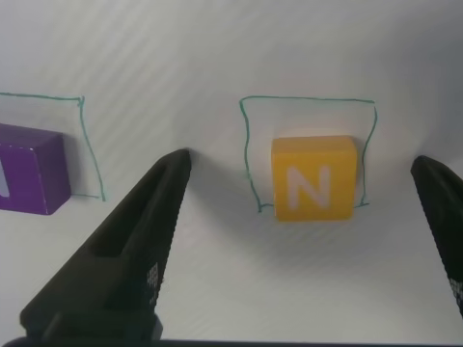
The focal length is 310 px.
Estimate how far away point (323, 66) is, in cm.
10.8
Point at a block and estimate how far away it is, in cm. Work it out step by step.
Position in the image: (20, 183)
Edges: (20, 127), (20, 211)
Span in pixels = 211 - 127 = 84 px
Physical span ≈ 3.1 cm
Distance = focal length × physical span / span in pixels = 310 × 3.1 / 84 = 11.4 cm
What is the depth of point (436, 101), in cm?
11.4
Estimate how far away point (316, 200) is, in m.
0.117
